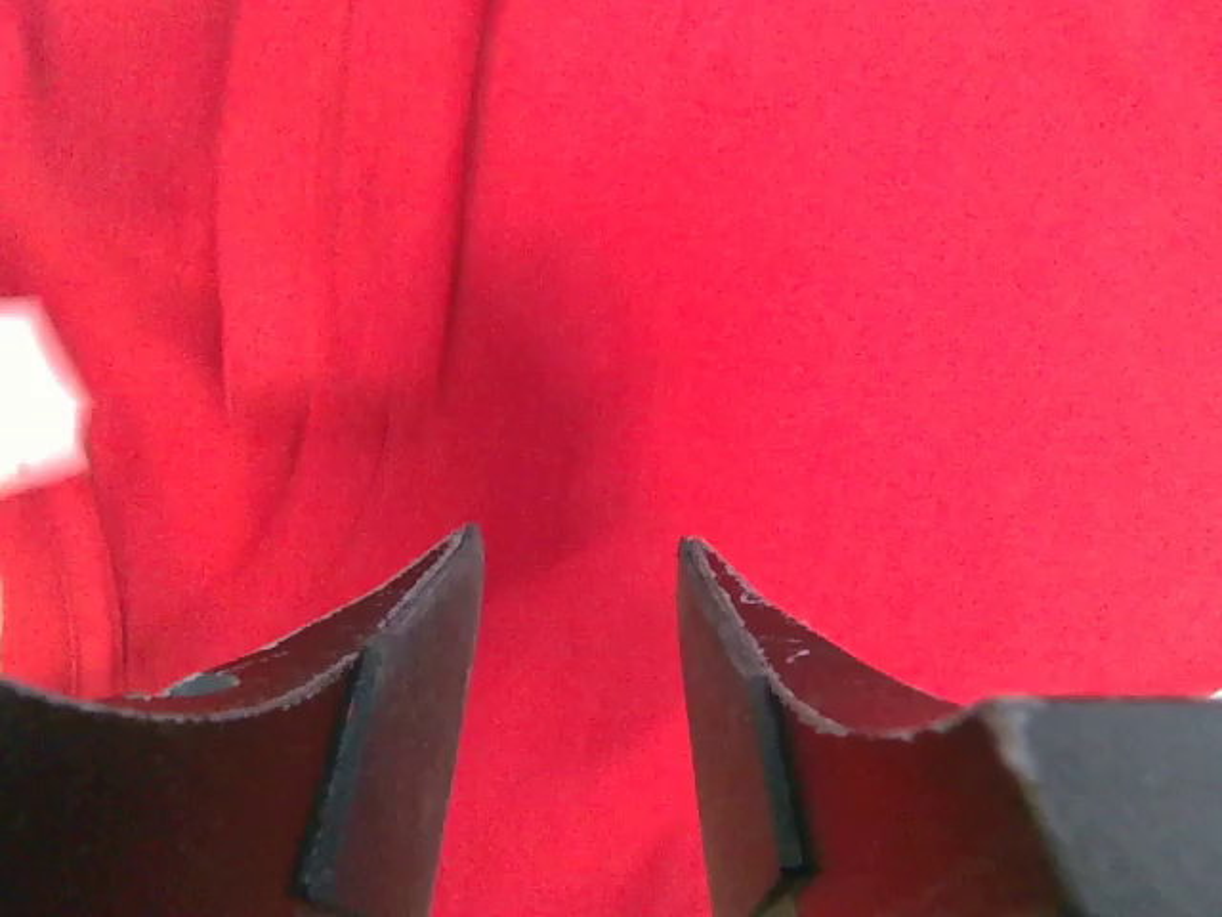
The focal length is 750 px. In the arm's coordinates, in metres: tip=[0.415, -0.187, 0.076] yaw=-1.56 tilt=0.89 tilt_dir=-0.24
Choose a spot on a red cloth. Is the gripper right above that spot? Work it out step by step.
Red cloth: at (837, 291)
Going straight down, the gripper lands at: (527, 521)
Error right in the image ≈ 0.096 m
Error up in the image ≈ 0.068 m
Image right, in the arm's axes = (cos(yaw), sin(yaw)) = (cos(-1.56), sin(-1.56)) = (0.011, -1.000)
Image up, in the arm's axes = (-sin(yaw), cos(yaw)) = (1.000, 0.011)
Move = error right * image right + error up * image up = 0.096 * (0.011, -1.000) + 0.068 * (1.000, 0.011) = (0.069, -0.095) m
Target = tip + move = (0.415, -0.187) + (0.069, -0.095) = (0.484, -0.282) m
Length of the move = sqrt(0.069^2 + (-0.095)^2) = 0.117 m
Lined up (within 0.02 m)? 0.117 >= 0.02, so no
